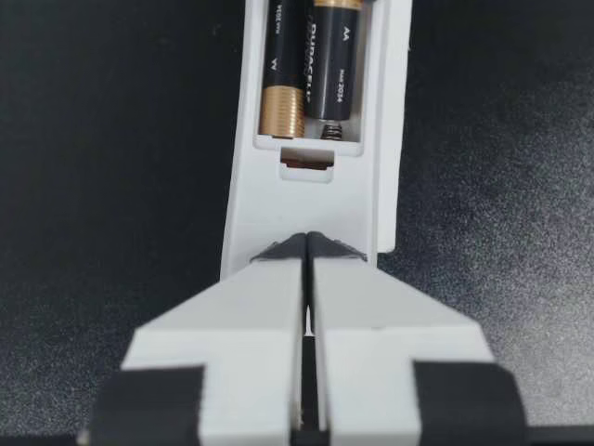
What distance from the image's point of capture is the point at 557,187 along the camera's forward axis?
0.202 metres

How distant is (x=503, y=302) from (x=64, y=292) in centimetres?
14.4

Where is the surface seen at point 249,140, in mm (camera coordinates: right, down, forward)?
(-18, -22, 165)

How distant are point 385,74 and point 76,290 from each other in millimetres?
122

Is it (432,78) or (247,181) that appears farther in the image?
(432,78)

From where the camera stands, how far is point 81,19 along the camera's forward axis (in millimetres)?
205

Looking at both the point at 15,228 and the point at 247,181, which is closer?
the point at 247,181

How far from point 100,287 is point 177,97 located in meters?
0.069

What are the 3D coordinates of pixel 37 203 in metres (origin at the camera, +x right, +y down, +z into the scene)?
(-0.092, -0.005, 0.196)

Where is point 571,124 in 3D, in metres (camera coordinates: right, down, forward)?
(0.089, -0.033, 0.205)

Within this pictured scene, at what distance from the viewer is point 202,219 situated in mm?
196

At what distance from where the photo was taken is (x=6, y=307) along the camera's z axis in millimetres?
192

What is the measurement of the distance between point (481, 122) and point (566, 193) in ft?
0.124

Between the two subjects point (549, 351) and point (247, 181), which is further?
point (549, 351)

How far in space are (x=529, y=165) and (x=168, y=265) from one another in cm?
12.6

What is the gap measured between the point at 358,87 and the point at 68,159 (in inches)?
3.93

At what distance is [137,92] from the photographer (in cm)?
20.2

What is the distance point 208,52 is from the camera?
205mm

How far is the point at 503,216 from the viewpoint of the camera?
200 millimetres

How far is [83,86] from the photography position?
0.202m

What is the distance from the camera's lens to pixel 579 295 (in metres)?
0.197
